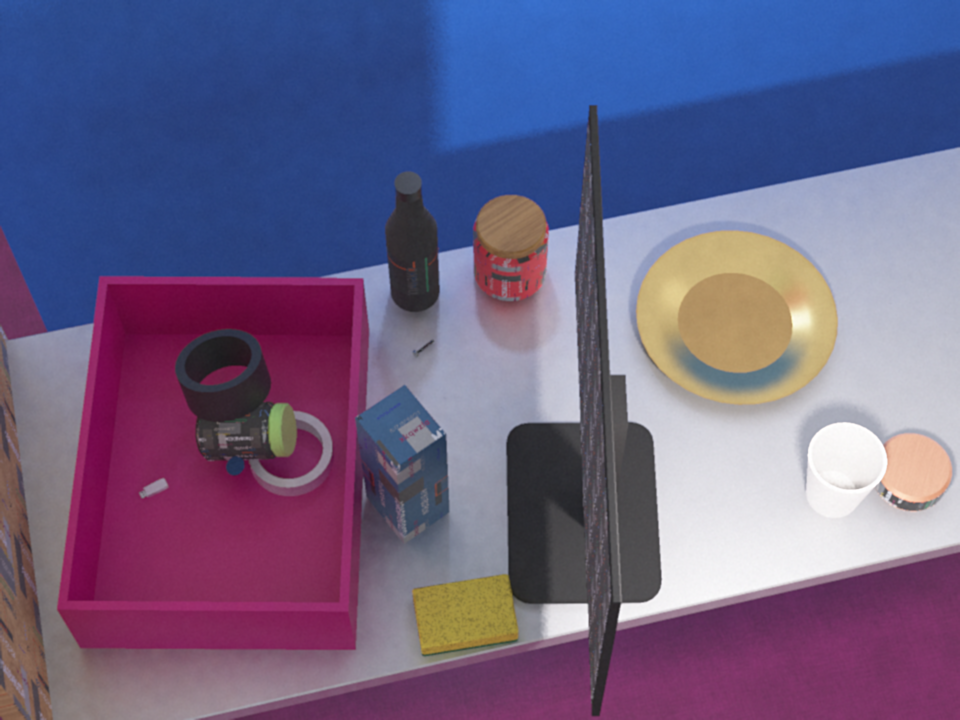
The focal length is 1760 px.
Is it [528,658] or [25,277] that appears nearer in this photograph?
[25,277]

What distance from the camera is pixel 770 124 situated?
2622 mm

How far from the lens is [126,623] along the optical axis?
1.839 m

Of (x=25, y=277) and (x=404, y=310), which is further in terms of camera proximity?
(x=25, y=277)

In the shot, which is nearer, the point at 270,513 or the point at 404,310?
the point at 270,513

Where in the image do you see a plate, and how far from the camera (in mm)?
(737, 317), 2102 mm

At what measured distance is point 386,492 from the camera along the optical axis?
1.893 meters

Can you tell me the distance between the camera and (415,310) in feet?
6.914

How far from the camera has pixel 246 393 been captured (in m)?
1.922

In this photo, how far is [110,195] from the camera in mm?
2390

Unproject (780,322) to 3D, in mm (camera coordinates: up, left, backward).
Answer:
(45, -359, -2099)

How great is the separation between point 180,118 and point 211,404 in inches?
20.53

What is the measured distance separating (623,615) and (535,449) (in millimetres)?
219

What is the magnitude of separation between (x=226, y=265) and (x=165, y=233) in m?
0.136

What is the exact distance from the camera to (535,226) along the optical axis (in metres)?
2.039

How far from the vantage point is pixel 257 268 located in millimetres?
2634

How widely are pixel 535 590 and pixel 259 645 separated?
306mm

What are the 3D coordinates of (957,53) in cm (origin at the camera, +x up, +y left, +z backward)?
(45.0, -70.1, -257.5)
